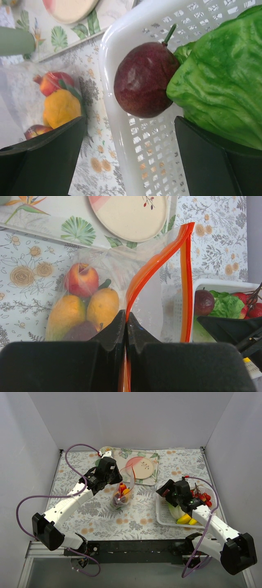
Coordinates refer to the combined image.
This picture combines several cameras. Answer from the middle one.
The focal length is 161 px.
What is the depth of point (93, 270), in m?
0.295
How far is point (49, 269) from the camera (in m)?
0.326
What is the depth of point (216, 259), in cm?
52.8
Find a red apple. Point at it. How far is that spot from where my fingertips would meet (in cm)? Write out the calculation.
Where the fingertips would meet: pixel (126, 314), depth ≈ 14.9 cm
Red apple: pixel (80, 279), depth ≈ 27.9 cm
Ahead = object depth − fingertip depth = 27.9 − 14.9 = 13.0 cm
Right of the fingertips ≈ -8.0 cm
Down from the fingertips ≈ -4.5 cm
Total distance = √(ahead² + right² + down²) = √(13.0² + (-8.0)² + (-4.5)²) = 15.9 cm
